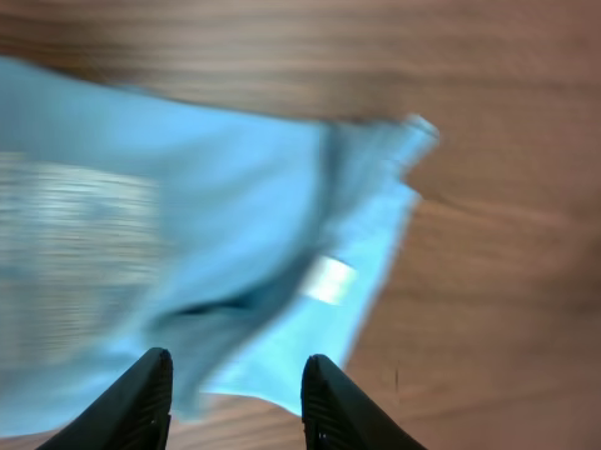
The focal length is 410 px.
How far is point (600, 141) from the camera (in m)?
0.31
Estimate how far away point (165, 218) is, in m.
0.24
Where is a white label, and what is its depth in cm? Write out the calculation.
Location: (332, 275)
Edges: (309, 270), (346, 291)
Size in the image = sqrt((346 - 309)^2 + (291 - 270)^2) = 43 px
Actual size ≈ 2.9 cm
Depth = focal length * actual size / size in the image = 410 * 2.9 / 43 = 27.7 cm
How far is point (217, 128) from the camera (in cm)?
23.3
